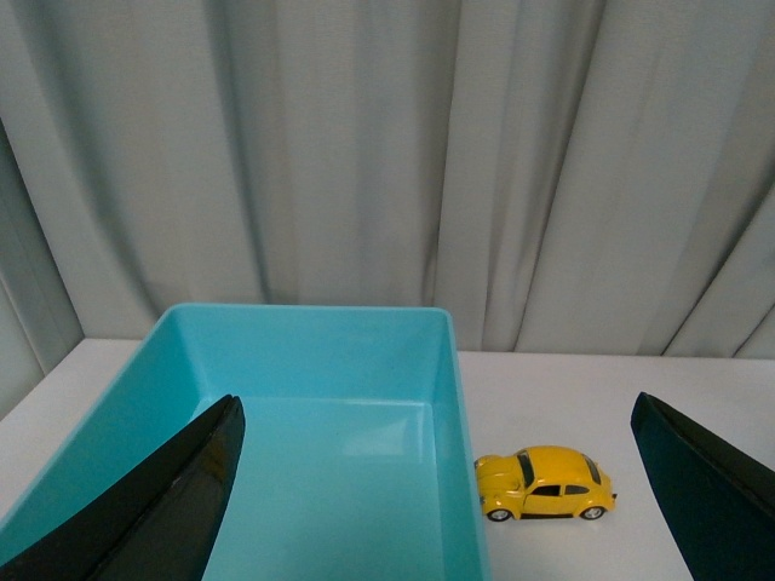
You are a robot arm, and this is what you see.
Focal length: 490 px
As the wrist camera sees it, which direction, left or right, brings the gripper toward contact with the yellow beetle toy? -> Right.
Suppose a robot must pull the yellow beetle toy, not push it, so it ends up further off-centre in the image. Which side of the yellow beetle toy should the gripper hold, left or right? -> Right.
